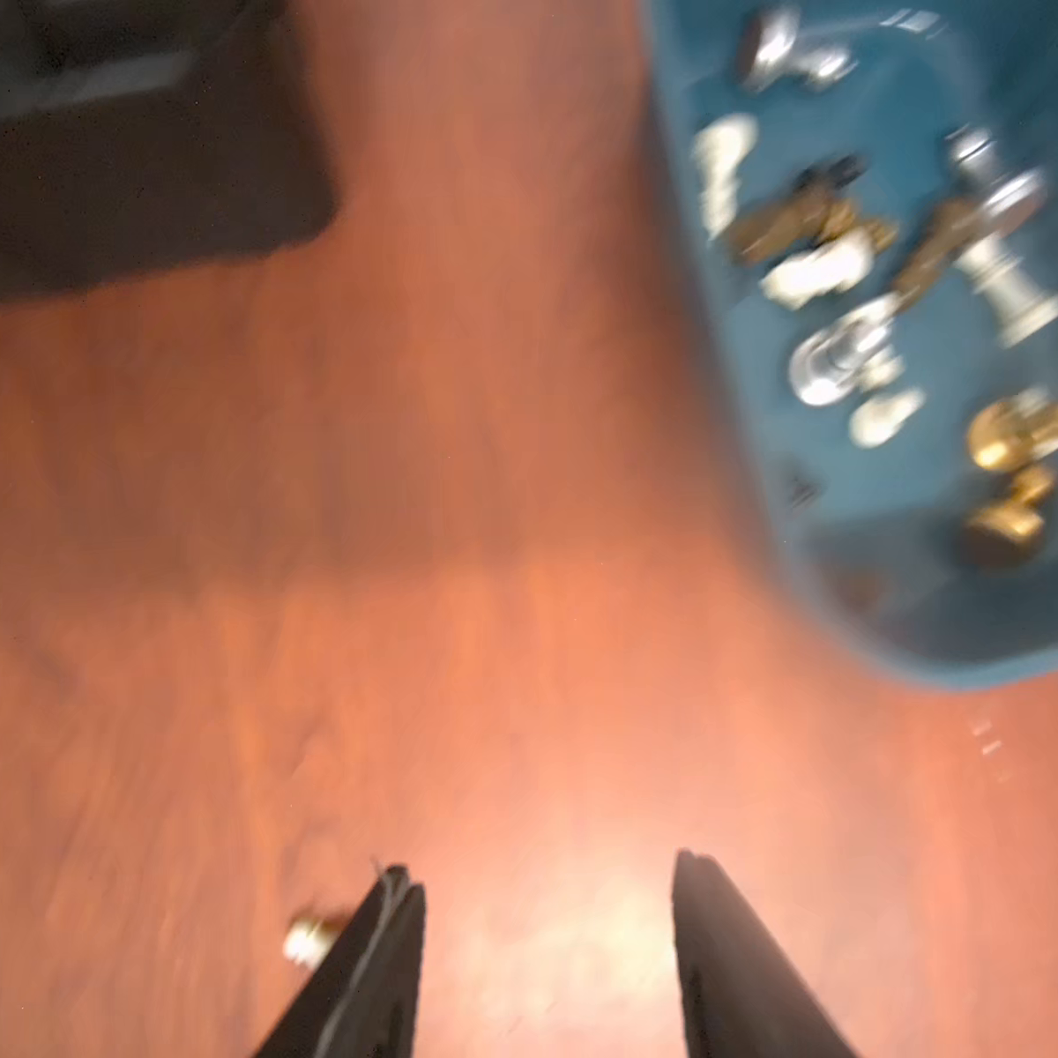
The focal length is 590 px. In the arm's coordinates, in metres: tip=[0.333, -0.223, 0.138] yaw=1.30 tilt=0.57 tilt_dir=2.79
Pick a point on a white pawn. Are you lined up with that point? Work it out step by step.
White pawn: pixel (722, 148)
Going straight down, the gripper lands at: (541, 710)
Error right in the image ≈ 0.071 m
Error up in the image ≈ 0.202 m
Image right, in the arm's axes = (cos(yaw), sin(yaw)) = (cos(1.30), sin(1.30)) = (0.267, 0.964)
Image up, in the arm's axes = (-sin(yaw), cos(yaw)) = (-0.964, 0.267)
Move = error right · image right + error up · image up = 0.071 · (0.267, 0.964) + 0.202 · (-0.964, 0.267) = (-0.176, 0.122) m
Target = tip + move = (0.333, -0.223) + (-0.176, 0.122) = (0.157, -0.101) m
Distance to move = √((-0.176)² + 0.122²) = 0.214 m
Lined up (within 0.02 m)? 0.214 ≥ 0.02, so no
